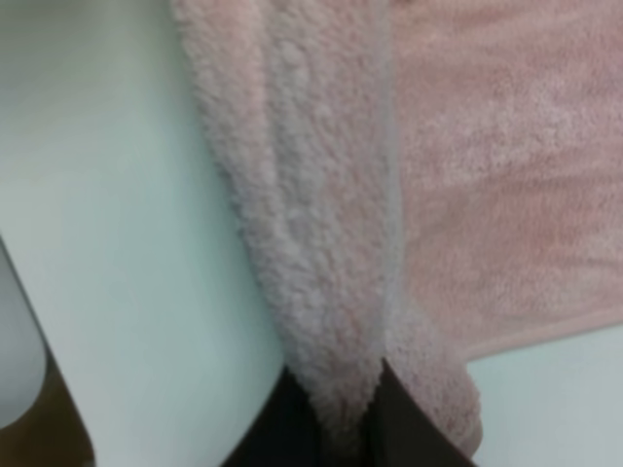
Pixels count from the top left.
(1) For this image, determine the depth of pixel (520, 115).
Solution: About 214 millimeters
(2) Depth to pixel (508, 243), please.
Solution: About 227 millimeters
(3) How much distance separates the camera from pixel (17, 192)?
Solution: About 223 millimeters
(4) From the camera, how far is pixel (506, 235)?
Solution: About 226 millimeters
